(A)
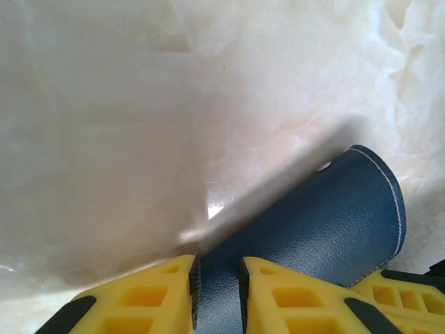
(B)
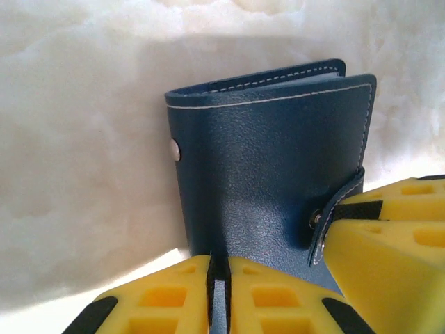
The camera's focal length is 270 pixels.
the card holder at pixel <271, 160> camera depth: 3.4 in
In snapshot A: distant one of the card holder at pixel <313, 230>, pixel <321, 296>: The card holder at pixel <313, 230>
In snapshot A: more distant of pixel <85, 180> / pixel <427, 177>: Pixel <427, 177>
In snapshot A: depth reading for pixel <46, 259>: 3.1 in
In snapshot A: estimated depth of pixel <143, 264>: 3.7 in
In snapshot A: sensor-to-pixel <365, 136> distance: 4.7 in
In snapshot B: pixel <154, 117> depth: 3.3 in
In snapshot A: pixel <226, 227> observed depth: 4.1 in
